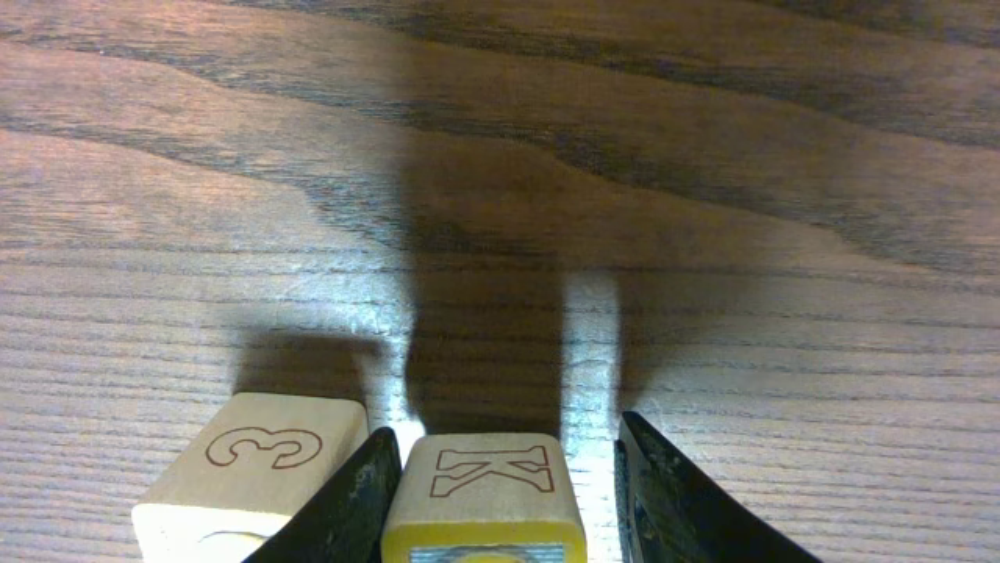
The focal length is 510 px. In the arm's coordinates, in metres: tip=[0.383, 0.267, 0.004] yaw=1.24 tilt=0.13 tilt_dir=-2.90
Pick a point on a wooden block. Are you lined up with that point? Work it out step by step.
Wooden block: pixel (485, 505)
Going straight down, the gripper lands at: (493, 465)
Error right in the picture: about 0.000 m
Error up in the picture: about 0.003 m
Picture right, in the arm's axes = (cos(yaw), sin(yaw)) = (cos(1.24), sin(1.24)) = (0.325, 0.946)
Picture up, in the arm's axes = (-sin(yaw), cos(yaw)) = (-0.946, 0.325)
Move = error right * picture right + error up * picture up = 0.000 * (0.325, 0.946) + 0.003 * (-0.946, 0.325) = (-0.003, 0.001) m
New position = tip + move = (0.383, 0.267) + (-0.003, 0.001) = (0.380, 0.268) m
Length of the move = sqrt((-0.003)^2 + 0.001^2) = 0.003 m
Lined up (within 0.02 m)? 0.003 < 0.02, so yes
